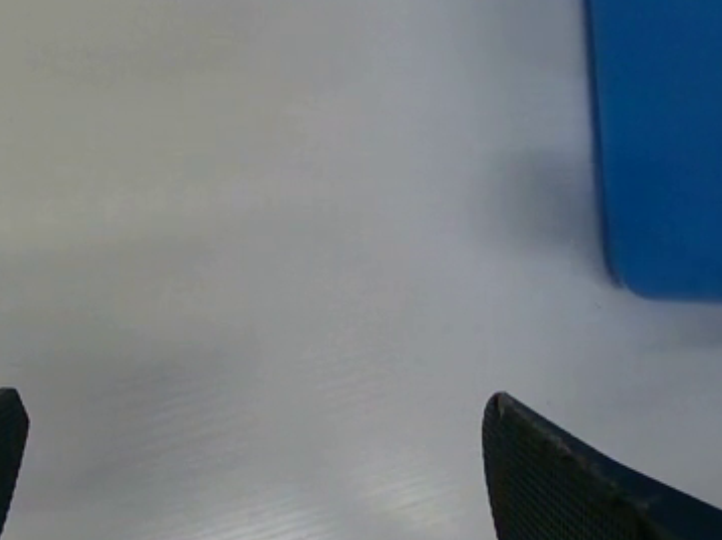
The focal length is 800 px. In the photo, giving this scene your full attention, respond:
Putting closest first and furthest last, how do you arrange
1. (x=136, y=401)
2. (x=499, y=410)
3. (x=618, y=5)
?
(x=499, y=410) → (x=136, y=401) → (x=618, y=5)

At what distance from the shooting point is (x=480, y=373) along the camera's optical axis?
43.8cm

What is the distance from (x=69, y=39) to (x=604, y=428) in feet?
1.225

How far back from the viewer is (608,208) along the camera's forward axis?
490 mm

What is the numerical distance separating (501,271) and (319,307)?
122 millimetres

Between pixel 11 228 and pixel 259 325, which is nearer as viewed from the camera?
pixel 11 228

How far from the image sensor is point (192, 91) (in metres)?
0.346

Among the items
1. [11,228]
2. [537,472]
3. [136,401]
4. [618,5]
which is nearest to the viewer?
[537,472]

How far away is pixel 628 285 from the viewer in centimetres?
48.6

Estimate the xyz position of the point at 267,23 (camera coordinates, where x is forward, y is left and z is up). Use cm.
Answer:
(37.0, 4.4, 11.4)

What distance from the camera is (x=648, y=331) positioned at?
52.5 cm

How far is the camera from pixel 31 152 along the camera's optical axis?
0.302m

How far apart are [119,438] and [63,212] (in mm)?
95

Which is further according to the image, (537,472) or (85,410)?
(85,410)

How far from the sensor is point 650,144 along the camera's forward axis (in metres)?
0.461

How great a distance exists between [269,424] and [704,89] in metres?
0.285

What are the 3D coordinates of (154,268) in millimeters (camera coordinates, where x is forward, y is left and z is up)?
(330, 88, 0)

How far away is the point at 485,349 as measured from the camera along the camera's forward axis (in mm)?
440

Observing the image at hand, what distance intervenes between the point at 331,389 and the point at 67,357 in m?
0.129

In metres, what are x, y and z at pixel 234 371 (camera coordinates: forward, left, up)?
(0.350, 0.057, -0.046)

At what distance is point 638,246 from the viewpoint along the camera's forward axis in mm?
472

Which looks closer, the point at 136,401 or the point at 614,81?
the point at 136,401

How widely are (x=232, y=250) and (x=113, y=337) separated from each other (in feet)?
0.220
